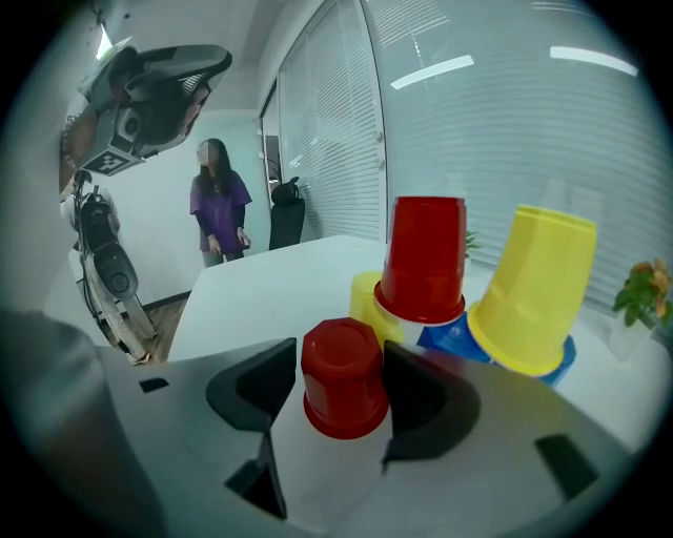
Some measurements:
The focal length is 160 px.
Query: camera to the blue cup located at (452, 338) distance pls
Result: It's 78 millimeters away.
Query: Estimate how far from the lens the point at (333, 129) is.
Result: It's 609 millimeters away.
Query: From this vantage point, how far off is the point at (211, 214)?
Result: It's 918 millimeters away.
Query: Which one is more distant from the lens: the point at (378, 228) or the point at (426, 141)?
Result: The point at (378, 228), by depth.
